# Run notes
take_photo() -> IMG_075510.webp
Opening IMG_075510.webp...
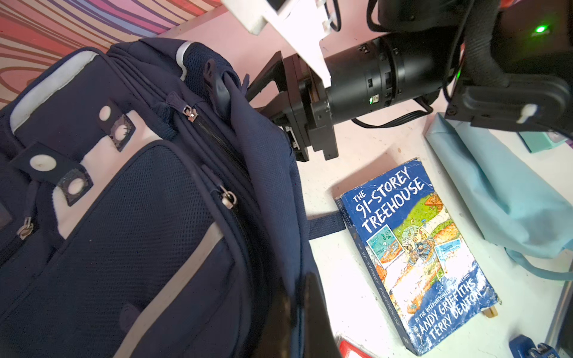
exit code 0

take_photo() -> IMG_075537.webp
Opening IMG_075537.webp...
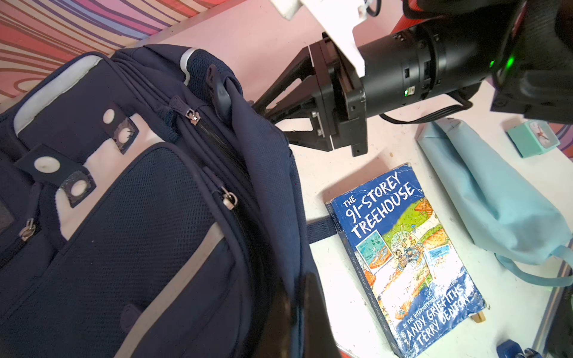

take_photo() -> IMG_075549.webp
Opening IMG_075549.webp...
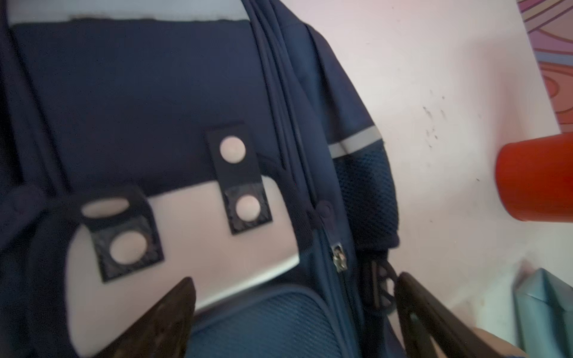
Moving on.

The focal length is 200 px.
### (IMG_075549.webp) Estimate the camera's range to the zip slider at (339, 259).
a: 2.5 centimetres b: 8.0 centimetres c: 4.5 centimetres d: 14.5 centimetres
d

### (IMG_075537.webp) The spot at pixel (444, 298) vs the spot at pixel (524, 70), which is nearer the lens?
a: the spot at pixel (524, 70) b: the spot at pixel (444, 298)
a

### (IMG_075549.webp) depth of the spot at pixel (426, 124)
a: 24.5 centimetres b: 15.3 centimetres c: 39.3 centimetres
a

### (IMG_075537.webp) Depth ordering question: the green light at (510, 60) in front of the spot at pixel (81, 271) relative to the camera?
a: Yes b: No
a

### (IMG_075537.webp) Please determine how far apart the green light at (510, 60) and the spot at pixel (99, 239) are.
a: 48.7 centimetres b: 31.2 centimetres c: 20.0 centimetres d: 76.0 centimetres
b

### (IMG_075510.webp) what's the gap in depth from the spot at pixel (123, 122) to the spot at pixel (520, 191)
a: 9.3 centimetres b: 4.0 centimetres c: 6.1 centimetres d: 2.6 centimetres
a

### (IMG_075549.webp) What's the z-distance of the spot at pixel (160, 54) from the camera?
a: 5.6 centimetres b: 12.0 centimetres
b

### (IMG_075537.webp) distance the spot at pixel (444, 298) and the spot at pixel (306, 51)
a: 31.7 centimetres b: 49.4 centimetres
a

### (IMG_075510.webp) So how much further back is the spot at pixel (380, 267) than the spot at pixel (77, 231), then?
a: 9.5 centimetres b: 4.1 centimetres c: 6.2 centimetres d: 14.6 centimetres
a

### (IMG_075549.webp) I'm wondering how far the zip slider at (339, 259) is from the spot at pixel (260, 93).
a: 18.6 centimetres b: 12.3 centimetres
b

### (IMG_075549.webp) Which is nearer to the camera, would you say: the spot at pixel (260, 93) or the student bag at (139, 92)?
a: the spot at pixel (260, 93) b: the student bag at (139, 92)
b

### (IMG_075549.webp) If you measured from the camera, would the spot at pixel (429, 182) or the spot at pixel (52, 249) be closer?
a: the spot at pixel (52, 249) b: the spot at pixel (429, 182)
a

